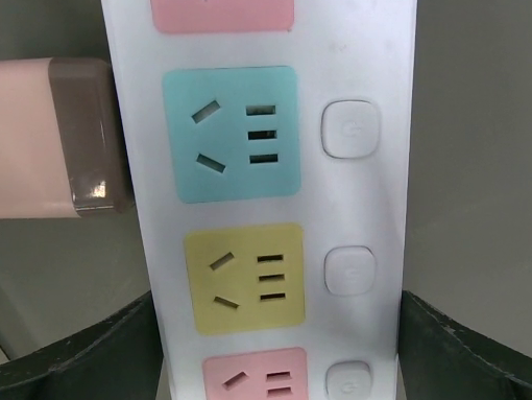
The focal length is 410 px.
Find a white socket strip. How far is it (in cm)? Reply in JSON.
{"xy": [348, 45], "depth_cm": 10.6}
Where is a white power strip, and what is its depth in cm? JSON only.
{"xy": [265, 97], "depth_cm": 10.7}
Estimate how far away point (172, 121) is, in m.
0.107
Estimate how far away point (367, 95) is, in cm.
11.0
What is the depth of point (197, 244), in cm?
11.8
